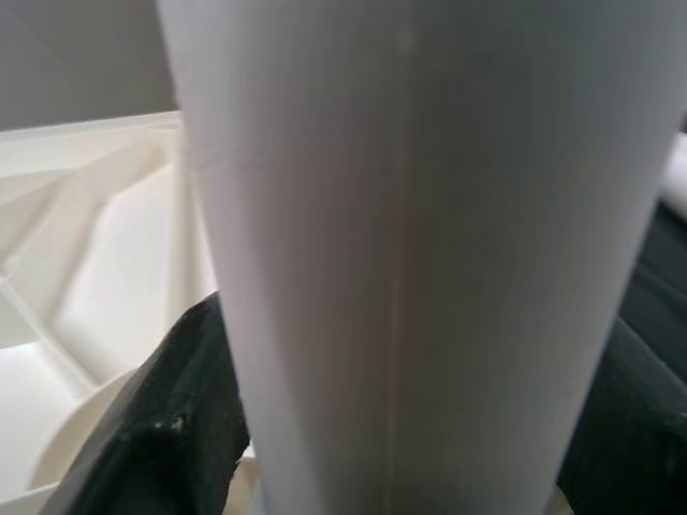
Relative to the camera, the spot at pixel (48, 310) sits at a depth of 0.241m.
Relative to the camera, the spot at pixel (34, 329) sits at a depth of 0.231m.
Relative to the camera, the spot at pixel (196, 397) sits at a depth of 0.060m.
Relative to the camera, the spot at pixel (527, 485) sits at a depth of 0.062m.
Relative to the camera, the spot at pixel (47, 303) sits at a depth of 0.242m.
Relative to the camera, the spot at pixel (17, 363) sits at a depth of 0.207m.
